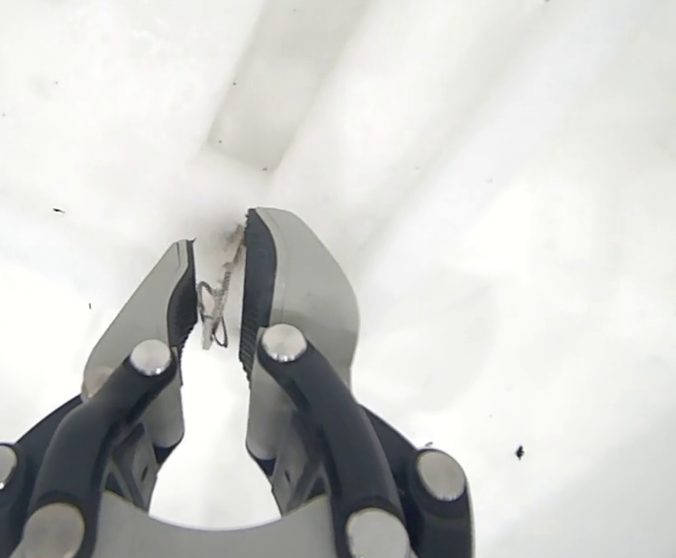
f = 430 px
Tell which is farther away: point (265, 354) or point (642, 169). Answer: point (642, 169)
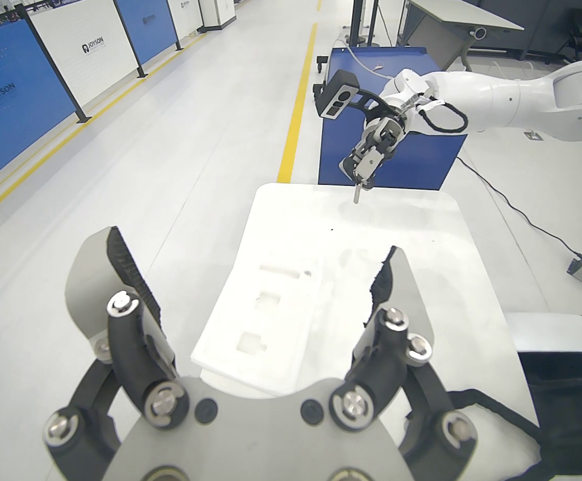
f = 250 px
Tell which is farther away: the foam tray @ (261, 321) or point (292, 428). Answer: foam tray @ (261, 321)
